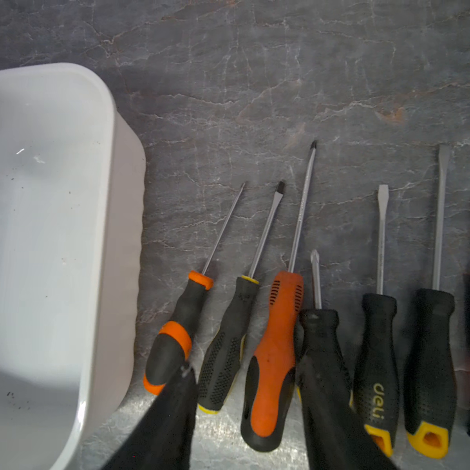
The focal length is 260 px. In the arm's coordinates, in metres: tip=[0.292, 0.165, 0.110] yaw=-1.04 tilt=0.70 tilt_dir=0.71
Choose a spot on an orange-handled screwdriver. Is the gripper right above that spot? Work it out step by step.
Orange-handled screwdriver: pixel (277, 346)
Spot straight below the gripper: (264, 342)
Gap right in the picture ≈ 0.008 m
Gap up in the picture ≈ -0.001 m
Picture right, in the arm's axes = (cos(yaw), sin(yaw)) = (cos(-1.04), sin(-1.04)) = (0.506, -0.862)
Picture up, in the arm's axes = (-sin(yaw), cos(yaw)) = (0.862, 0.506)
Move = gap right × picture right + gap up × picture up = 0.008 × (0.506, -0.862) + (-0.001) × (0.862, 0.506) = (0.003, -0.007) m
Goal = tip + move = (0.292, 0.165) + (0.003, -0.007) = (0.295, 0.158) m
Distance to move = √(0.003² + (-0.007)²) = 0.008 m
Lined up (within 0.02 m)? 0.008 < 0.02, so yes
